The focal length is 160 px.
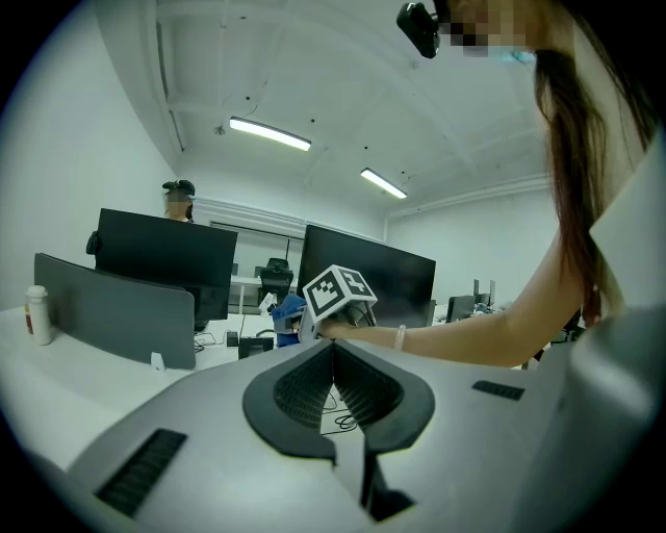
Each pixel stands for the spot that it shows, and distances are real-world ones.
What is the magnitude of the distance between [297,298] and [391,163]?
349.5cm

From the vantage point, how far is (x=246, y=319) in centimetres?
85.4

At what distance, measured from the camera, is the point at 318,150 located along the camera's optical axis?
2612 mm

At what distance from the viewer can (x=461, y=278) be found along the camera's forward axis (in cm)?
259.2

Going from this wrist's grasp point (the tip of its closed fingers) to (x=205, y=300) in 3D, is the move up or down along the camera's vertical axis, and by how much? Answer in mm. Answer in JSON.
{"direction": "down", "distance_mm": 87}

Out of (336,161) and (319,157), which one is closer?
(319,157)

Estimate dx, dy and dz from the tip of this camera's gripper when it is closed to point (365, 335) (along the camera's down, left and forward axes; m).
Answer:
(0.046, -0.041, 0.094)

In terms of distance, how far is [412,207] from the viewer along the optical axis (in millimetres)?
3516

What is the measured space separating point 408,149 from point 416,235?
1.98 m

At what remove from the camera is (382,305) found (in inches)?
19.01

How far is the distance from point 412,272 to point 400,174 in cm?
341.7

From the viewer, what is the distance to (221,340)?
0.55 metres

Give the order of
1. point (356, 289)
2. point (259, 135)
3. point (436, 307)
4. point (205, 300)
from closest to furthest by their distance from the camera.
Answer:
1. point (356, 289)
2. point (205, 300)
3. point (436, 307)
4. point (259, 135)

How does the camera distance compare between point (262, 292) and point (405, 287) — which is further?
point (262, 292)

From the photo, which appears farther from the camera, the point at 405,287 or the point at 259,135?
the point at 259,135

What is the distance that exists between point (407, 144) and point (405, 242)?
2278 millimetres

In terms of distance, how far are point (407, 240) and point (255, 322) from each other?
12.664ft

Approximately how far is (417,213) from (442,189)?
83.3cm

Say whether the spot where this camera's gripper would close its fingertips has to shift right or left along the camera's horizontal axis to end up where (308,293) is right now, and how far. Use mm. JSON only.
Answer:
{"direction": "left", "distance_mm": 42}

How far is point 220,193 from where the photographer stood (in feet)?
8.63

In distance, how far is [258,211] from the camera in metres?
2.77

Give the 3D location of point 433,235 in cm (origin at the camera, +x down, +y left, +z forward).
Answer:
(-63.7, -233.6, 318.7)

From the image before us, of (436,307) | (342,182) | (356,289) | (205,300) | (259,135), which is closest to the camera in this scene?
(356,289)

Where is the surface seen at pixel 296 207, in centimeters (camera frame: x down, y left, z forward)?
(-123.4, 76.1, 330.9)

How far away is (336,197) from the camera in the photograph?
3715mm

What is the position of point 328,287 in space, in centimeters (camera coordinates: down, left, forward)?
(3.5, 0.3, 22.3)

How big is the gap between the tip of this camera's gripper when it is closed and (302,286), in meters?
0.26
